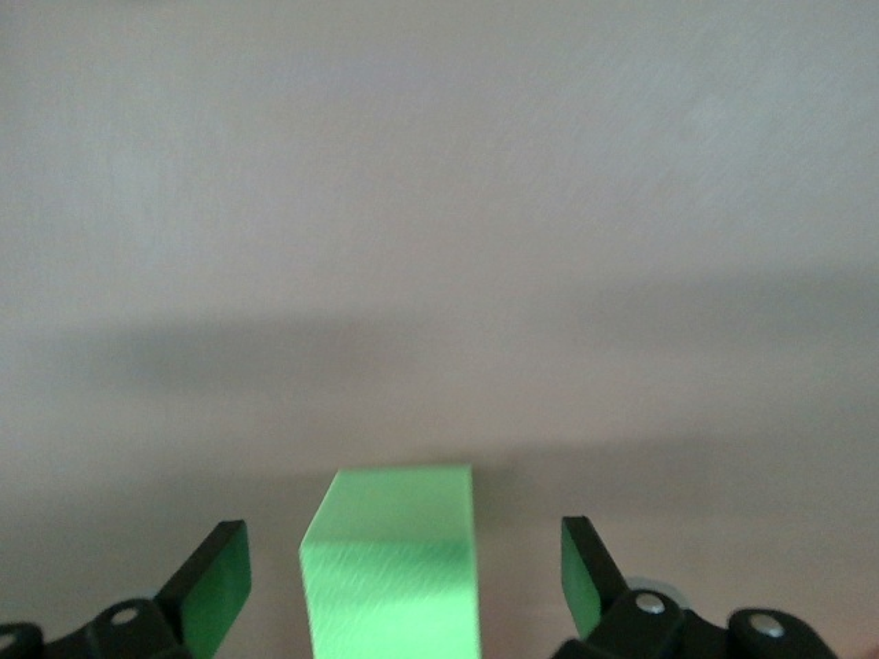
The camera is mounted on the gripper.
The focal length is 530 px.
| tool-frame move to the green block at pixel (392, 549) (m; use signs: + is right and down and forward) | (-0.005, +0.011, +0.004) |
